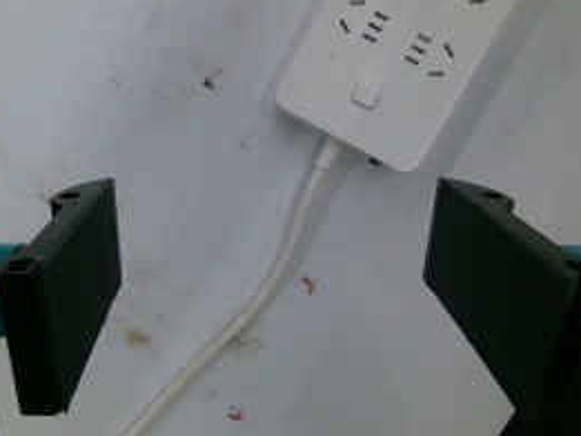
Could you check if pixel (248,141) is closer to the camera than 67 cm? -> yes
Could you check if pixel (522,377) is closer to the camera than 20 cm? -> yes
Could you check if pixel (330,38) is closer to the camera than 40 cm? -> yes
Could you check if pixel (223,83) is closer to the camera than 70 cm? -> yes
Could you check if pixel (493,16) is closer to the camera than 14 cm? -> no
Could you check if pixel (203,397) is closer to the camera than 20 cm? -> no
